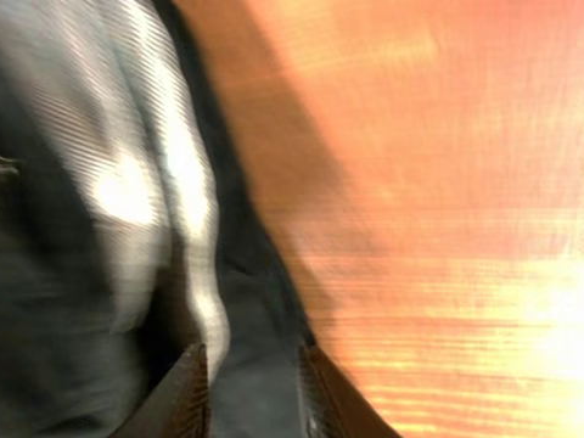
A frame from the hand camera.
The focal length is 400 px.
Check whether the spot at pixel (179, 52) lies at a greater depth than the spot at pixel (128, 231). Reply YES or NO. NO
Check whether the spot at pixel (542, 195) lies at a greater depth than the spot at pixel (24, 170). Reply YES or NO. NO
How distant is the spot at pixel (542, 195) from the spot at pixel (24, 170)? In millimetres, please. approx. 268 mm
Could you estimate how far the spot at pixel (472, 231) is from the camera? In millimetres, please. approx. 191 mm
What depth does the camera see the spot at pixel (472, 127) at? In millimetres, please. approx. 177 mm
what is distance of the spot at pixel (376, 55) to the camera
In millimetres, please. approx. 175 mm
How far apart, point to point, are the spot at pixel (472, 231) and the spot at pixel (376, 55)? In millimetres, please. approx. 92 mm
